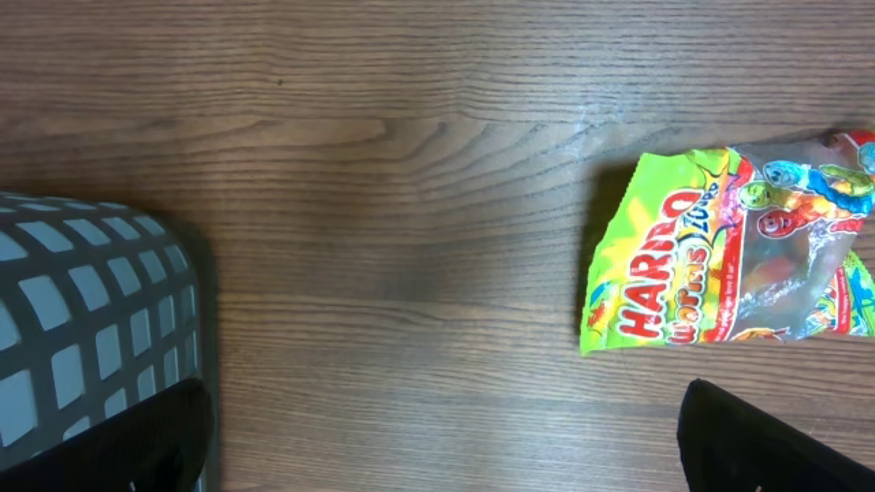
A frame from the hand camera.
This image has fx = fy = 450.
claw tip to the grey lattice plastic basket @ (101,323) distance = 18 centimetres
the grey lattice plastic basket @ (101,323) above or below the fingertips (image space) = above
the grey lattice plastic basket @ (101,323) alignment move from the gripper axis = left: 15 centimetres; down: 4 centimetres
